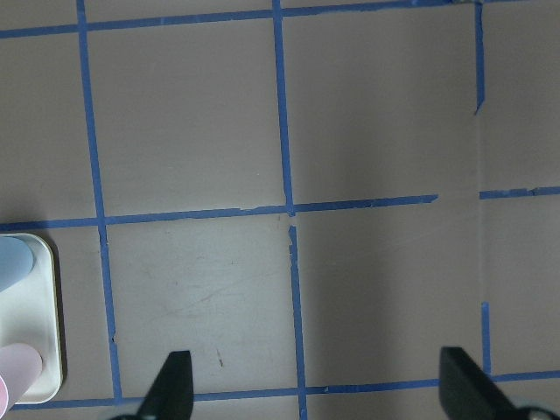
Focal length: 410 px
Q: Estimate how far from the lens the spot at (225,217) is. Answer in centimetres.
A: I'd say 51.7 cm.
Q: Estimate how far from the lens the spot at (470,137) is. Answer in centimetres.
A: I'd say 50.7 cm.
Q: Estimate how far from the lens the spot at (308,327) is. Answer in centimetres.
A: I'd say 52.7 cm.
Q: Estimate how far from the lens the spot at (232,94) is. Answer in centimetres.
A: I'd say 50.5 cm.
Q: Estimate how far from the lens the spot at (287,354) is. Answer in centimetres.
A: I'd say 53.0 cm.
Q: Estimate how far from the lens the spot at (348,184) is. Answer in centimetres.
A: I'd say 51.2 cm.
